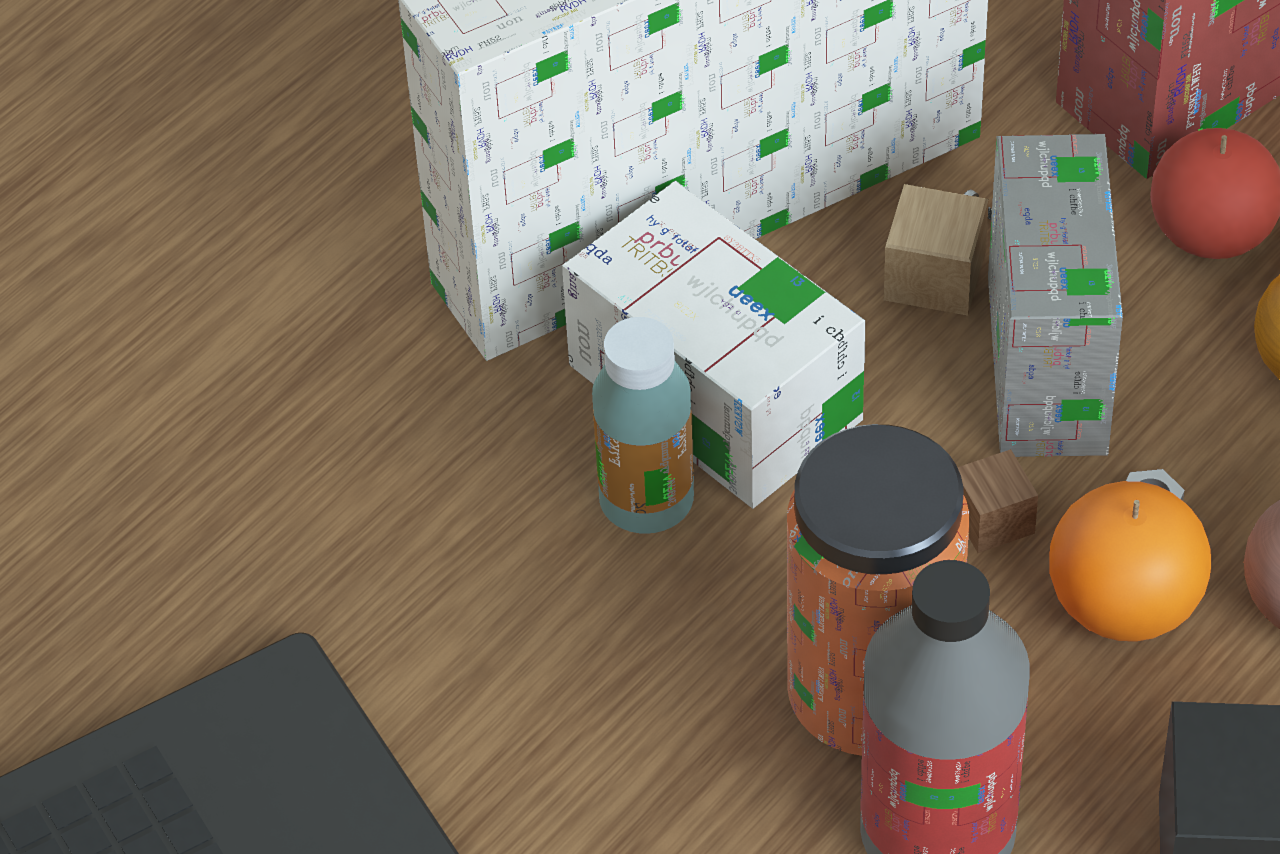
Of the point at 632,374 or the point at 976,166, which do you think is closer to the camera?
the point at 632,374

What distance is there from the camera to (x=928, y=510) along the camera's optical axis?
151.3 cm

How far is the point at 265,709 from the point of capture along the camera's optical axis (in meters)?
1.626

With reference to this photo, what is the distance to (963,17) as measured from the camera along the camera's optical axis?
1.761 meters

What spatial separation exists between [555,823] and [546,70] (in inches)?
12.75

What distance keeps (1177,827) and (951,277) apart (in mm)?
340

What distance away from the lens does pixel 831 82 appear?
1.744m

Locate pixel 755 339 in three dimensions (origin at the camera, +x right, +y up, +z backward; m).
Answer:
(0.051, 0.039, -1.667)

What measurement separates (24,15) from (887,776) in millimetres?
663

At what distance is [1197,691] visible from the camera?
1631 millimetres

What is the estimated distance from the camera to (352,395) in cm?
174.8

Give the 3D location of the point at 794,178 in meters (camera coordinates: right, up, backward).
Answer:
(0.073, 0.117, -1.781)

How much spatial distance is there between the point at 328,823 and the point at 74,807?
0.108 meters

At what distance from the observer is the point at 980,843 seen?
154.8cm

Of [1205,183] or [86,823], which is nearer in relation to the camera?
[86,823]

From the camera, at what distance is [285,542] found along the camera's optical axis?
169.6 cm

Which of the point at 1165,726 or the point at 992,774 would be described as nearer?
the point at 992,774
